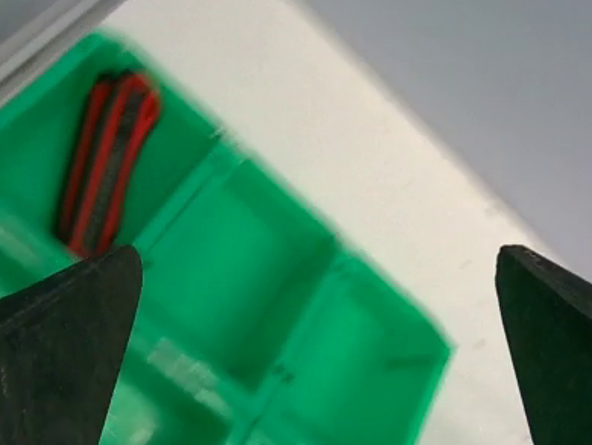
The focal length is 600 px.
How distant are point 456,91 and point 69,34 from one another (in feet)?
1.163

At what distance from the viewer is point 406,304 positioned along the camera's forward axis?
0.510 m

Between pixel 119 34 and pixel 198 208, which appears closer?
pixel 198 208

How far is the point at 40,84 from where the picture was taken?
0.370 metres

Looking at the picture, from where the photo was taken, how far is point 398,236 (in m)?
0.578

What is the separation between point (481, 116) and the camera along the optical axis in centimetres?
57.9

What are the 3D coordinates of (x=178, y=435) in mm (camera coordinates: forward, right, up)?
(432, -82, -149)

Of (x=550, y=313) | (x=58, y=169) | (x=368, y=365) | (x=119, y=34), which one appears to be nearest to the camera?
(x=550, y=313)

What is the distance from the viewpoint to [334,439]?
1.600ft

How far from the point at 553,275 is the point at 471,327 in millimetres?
506

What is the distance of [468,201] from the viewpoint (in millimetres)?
634

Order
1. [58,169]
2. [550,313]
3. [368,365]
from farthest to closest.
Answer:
[368,365] → [58,169] → [550,313]

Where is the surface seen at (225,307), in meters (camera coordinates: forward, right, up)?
(0.472, -0.054, -0.066)

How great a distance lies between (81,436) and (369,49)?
0.525m

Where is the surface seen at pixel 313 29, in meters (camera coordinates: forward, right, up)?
(0.587, 0.018, 0.194)

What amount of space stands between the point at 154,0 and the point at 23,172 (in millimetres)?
191

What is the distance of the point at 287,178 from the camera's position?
1.748 ft

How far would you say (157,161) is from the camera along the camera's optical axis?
0.473 meters

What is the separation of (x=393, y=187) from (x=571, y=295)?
0.491 meters

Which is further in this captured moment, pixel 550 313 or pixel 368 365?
pixel 368 365

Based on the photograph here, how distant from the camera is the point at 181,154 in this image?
48.3 centimetres

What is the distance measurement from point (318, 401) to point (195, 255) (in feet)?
0.510

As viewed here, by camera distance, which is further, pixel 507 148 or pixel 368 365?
pixel 507 148
